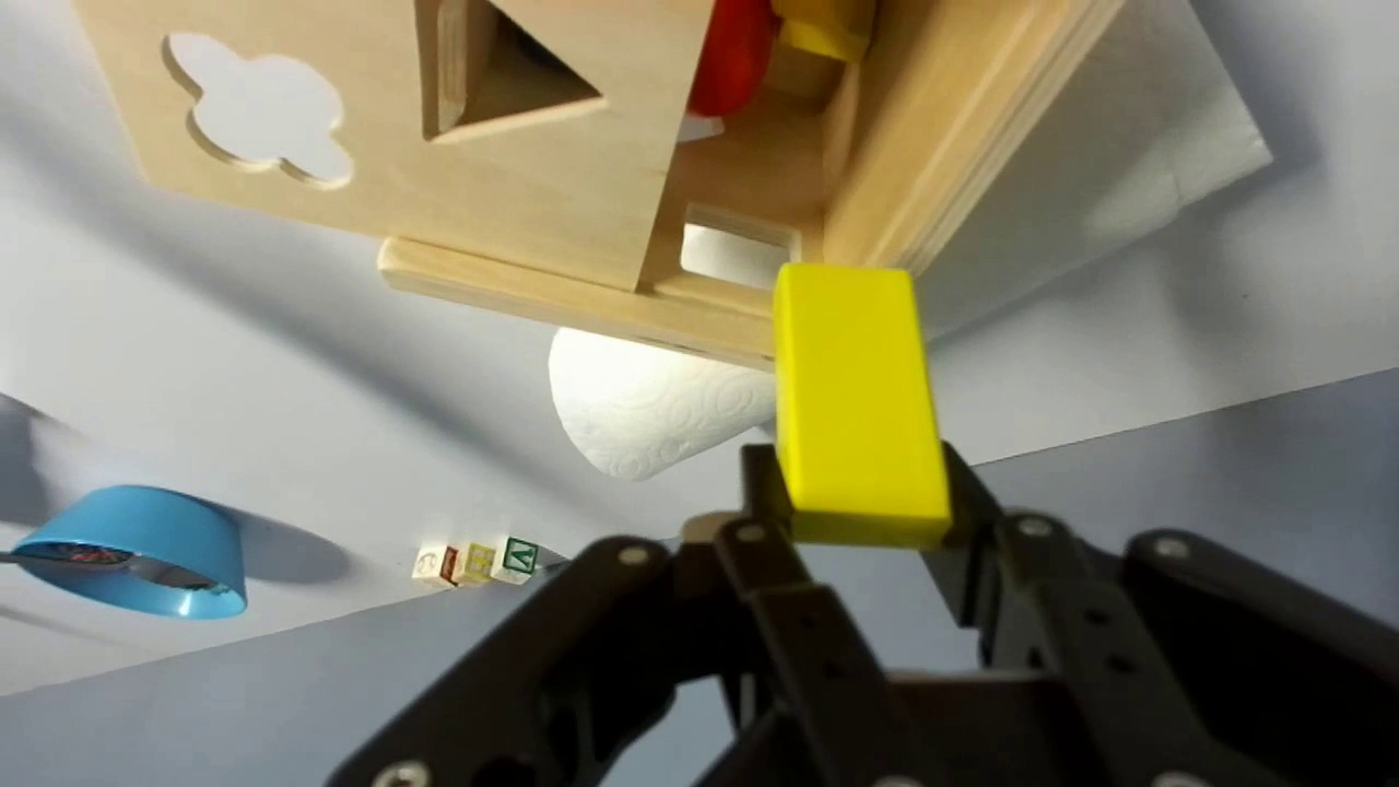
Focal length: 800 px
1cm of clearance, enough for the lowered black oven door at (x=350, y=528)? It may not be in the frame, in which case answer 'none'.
none
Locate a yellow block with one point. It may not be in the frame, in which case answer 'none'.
(x=859, y=383)
